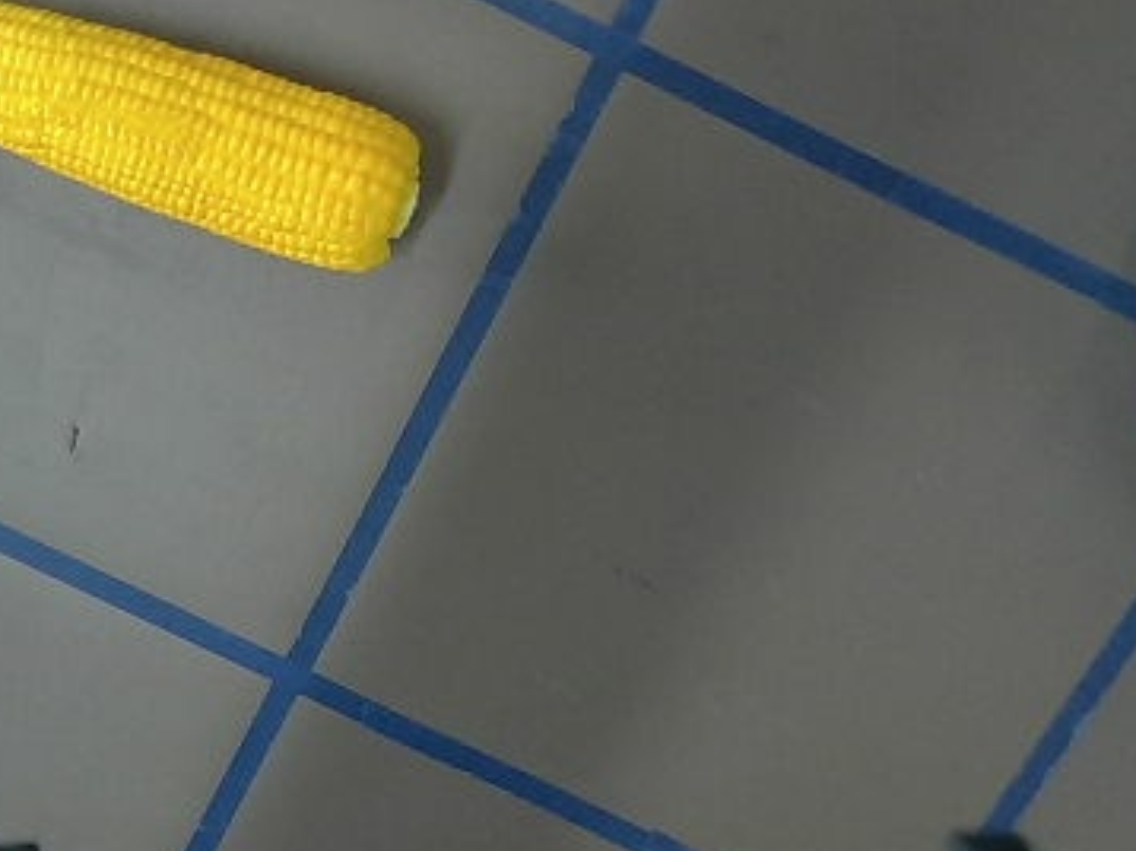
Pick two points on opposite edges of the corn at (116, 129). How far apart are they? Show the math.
Physical size: about 4.5 cm
Edges: (98, 184), (146, 40)
Size in pixels = sqrt((146 - 98)^2 + (184 - 40)^2) = 152 px
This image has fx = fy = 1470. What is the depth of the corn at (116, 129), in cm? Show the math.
Depth = focal length * physical size / size in pixels = 1470 * 4.5 / 152 = 43.5 cm
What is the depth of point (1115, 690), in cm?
48.9
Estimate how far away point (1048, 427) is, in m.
0.471
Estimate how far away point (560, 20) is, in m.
0.453
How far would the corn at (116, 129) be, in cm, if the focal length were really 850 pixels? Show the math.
Depth = focal length * physical size / size in pixels = 850 * 4.5 / 152 = 25.2 cm
